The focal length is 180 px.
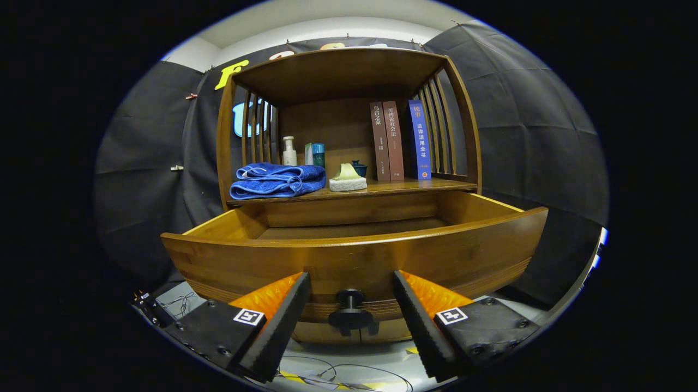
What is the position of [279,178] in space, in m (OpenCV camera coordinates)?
(-0.135, -0.053, 0.305)

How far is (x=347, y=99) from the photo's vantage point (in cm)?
55.9

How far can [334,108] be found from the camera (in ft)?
1.865

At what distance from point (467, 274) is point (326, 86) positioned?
0.620m

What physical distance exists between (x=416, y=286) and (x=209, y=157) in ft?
4.285

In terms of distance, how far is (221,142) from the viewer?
0.275m

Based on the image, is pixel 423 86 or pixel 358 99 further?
pixel 358 99

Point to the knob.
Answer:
[350, 313]

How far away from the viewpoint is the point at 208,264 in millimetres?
138

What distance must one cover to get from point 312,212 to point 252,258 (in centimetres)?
31.2

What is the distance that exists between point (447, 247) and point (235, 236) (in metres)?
0.362

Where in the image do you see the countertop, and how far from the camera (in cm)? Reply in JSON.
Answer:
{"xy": [381, 189], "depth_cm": 31.8}

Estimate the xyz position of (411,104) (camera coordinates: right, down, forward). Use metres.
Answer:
(0.160, -0.315, 0.403)

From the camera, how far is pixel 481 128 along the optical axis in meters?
0.652

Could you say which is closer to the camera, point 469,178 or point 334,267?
point 334,267

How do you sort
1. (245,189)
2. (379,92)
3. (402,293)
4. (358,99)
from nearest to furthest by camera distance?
(402,293)
(245,189)
(379,92)
(358,99)

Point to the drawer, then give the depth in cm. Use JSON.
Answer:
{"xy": [354, 256], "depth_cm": 13.3}

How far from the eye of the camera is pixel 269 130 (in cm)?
49.9

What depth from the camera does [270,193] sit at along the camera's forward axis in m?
0.309

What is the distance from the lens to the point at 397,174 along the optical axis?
46.7cm
